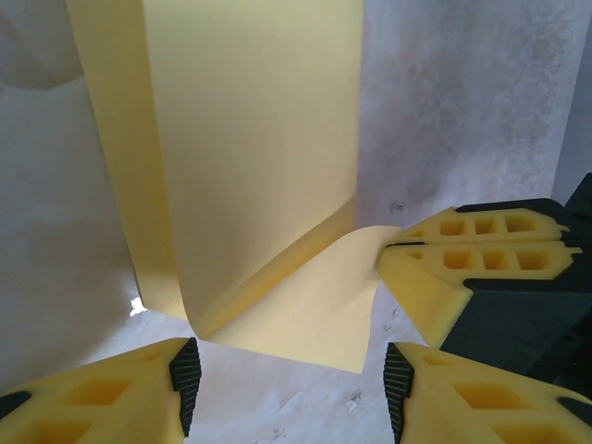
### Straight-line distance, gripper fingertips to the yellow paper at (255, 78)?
~8.3 centimeters

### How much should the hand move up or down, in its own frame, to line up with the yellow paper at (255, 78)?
up by 6.4 centimeters

